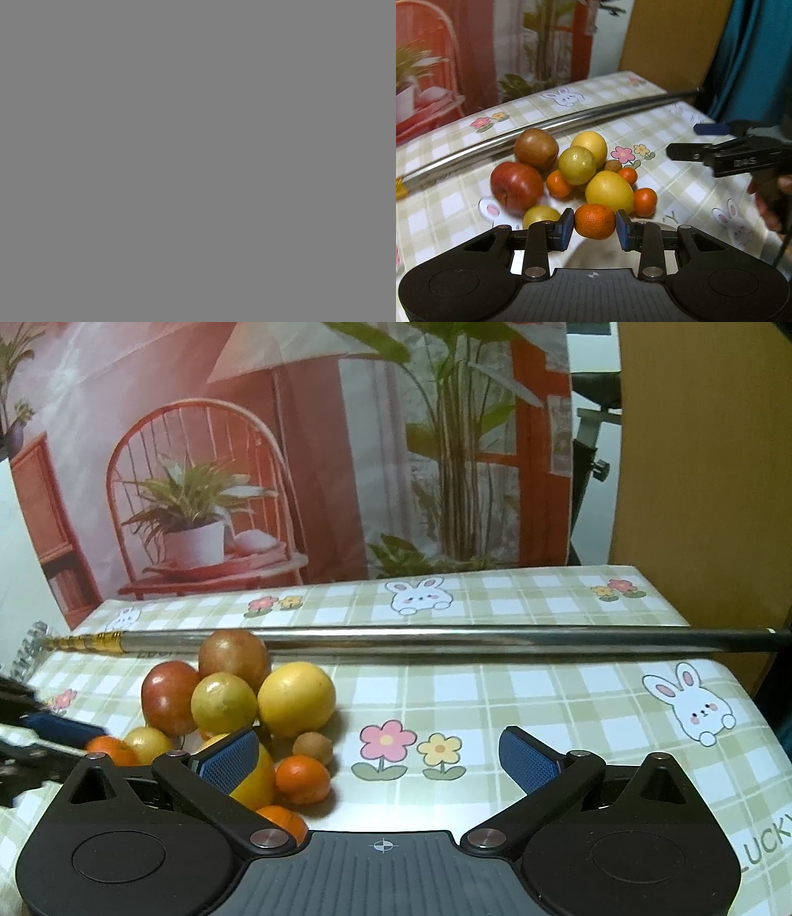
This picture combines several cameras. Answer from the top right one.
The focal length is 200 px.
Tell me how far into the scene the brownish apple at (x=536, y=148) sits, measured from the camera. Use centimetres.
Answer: Depth: 24.6 cm.
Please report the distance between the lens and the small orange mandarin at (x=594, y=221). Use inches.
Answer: Around 5.6 in.
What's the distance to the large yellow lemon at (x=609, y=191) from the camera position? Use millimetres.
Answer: I'd say 223 mm.
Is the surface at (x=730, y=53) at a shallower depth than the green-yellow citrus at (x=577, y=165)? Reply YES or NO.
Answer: NO
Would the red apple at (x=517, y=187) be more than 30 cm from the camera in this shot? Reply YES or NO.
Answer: NO
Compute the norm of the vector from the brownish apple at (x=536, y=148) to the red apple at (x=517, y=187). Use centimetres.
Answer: My estimate is 6.2 cm.
